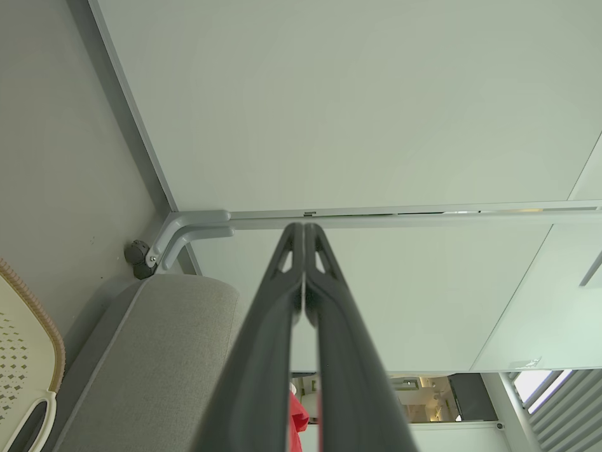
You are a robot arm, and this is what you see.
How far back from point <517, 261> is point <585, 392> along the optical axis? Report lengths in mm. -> 1258 mm
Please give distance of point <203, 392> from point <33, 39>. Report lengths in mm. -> 704 mm
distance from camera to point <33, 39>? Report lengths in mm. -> 528 mm
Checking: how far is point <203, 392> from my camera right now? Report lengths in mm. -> 520 mm
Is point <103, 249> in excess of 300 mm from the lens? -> yes
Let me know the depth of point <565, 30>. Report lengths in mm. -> 581 mm
